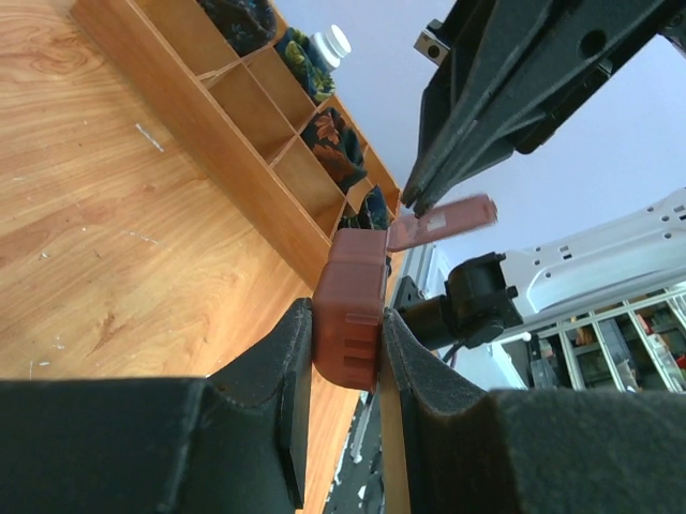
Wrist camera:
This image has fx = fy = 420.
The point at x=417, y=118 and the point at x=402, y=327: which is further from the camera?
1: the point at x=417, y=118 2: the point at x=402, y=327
1
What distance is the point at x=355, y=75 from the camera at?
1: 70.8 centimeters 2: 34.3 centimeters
1
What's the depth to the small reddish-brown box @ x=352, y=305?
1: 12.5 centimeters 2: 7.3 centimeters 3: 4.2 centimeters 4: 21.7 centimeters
1
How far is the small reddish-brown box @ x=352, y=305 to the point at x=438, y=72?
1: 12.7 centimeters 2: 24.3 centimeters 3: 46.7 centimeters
1
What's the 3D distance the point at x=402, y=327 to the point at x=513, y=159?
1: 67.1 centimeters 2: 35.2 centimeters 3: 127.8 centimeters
1
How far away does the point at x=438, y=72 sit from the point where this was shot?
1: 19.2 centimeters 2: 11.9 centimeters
1
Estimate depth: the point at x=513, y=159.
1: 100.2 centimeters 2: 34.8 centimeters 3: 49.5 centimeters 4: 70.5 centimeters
4
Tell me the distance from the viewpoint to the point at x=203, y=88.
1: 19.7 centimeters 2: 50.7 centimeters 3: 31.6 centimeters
3
